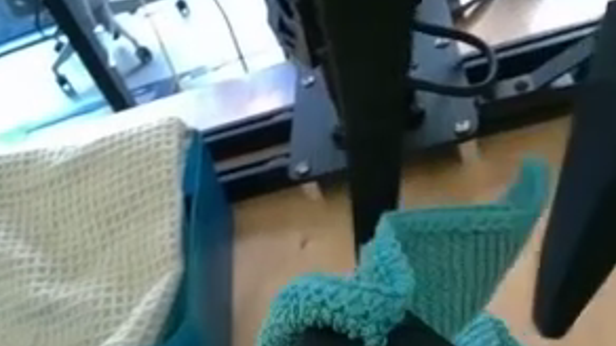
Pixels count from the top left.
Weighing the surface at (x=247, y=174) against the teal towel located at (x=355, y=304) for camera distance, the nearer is the teal towel located at (x=355, y=304).
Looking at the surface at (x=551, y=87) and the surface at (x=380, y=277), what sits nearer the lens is the surface at (x=380, y=277).
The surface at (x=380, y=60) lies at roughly 12.2 cm from the camera.
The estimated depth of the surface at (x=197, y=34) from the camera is 275.8 cm.
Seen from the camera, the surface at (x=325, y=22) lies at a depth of 12.1 cm.
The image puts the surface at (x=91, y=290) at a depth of 38.7 cm.
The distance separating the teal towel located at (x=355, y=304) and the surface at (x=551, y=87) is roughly 37.6 cm.
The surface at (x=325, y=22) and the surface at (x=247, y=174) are 36.4 cm apart.
